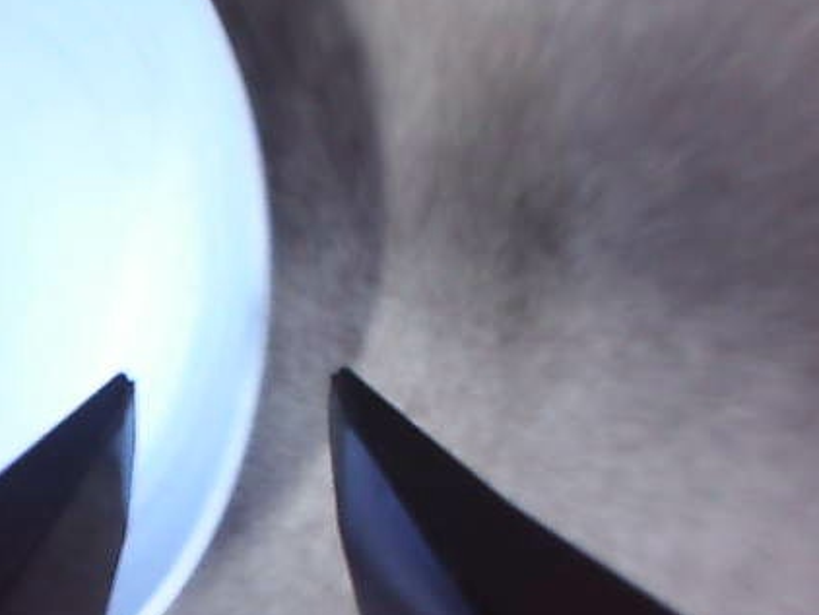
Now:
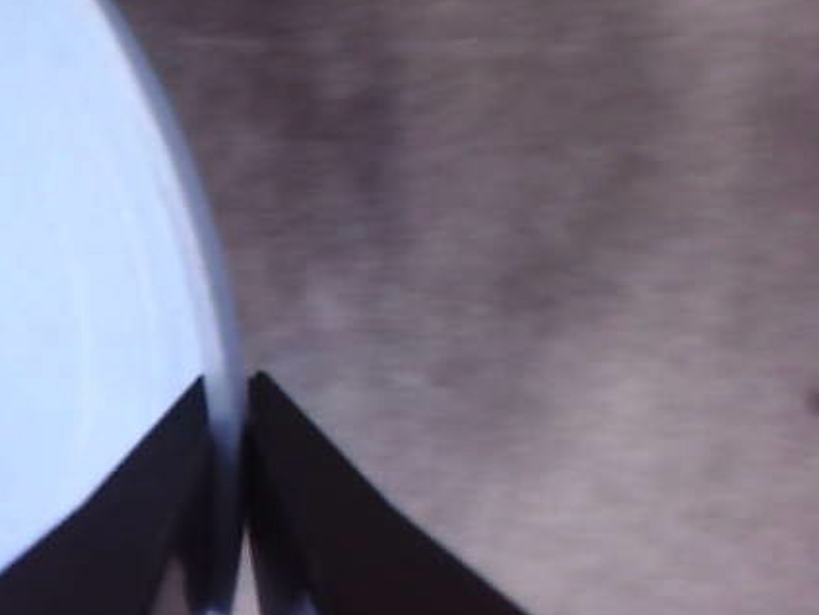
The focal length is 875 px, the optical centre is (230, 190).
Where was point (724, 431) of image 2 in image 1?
[766, 528]
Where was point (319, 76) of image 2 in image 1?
[305, 6]
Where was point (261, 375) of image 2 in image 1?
on the gripper
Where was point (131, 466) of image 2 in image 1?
on the gripper
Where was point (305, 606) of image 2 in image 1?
on the gripper
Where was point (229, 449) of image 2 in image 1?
on the gripper
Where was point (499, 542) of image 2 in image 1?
hidden
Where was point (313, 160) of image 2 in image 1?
[287, 113]
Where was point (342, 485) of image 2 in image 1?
on the gripper
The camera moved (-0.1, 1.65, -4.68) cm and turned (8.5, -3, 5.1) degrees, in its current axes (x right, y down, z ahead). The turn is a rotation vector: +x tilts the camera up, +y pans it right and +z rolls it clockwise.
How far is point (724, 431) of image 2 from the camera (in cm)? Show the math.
Match in image 1: (766, 528)
Lens distortion: small
With the camera's turn undone = (766, 528) rotated by (-8.5, 3, -5.1) degrees = (910, 645)
Disparity in y = 645 - 431 = 214 px
Pixels from centre = 645 - 190 = 455 px
Depth = (focal length × move down - pixels from centre × move ahead) / disparity = (875 × 1.65 - 455 × (-4.68)) / 214 = (1443.75 - (-2129.4)) / 214 = 3573.15 / 214 = 16.7 cm
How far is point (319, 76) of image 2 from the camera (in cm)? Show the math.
Match in image 1: (305, 6)
Lens distortion: small
With the camera's turn undone = (305, 6) rotated by (-8.5, 3, -5.1) degrees = (339, 130)
Disparity in y = 130 - 76 = 54 px
Pixels from centre = 130 - 190 = -60 px
Depth = (focal length × move down - pixels from centre × move ahead) / disparity = (875 × 1.65 - (-60) × (-4.68)) / 54 = (1443.75 - 280.8) / 54 = 1162.95 / 54 = 21.5 cm
